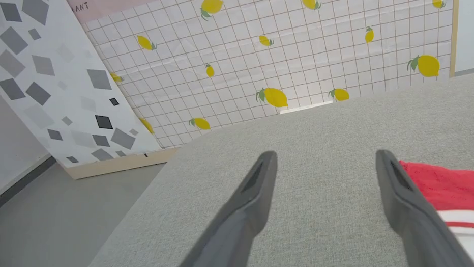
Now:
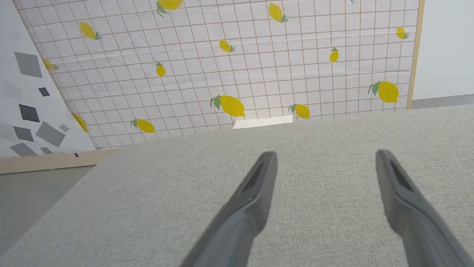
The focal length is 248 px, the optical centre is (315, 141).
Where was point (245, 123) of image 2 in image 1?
[288, 112]
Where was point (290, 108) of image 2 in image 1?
[330, 93]
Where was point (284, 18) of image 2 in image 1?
[317, 5]
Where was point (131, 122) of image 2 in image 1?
[190, 121]
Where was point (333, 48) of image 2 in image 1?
[367, 27]
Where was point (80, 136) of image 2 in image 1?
[147, 138]
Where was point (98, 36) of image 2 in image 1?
[154, 47]
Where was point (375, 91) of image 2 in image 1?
[414, 67]
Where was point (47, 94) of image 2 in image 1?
[117, 103]
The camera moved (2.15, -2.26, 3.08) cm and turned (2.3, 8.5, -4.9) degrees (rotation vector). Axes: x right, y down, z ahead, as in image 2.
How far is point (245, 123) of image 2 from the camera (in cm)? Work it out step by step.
Match in image 1: (288, 112)
Lens distortion: small
With the camera's turn undone = (288, 112) rotated by (-2.3, -8.5, 4.9) degrees = (252, 118)
Shift in x = 252 - 245 = 7 px, too small to triangulate
Estimated depth: about 93.8 cm
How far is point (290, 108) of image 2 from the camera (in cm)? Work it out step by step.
Match in image 1: (330, 93)
Lens distortion: small
With the camera's turn undone = (330, 93) rotated by (-2.3, -8.5, 4.9) degrees = (297, 103)
Shift in x = 297 - 290 = 7 px, too small to triangulate
Estimated depth: about 94.5 cm
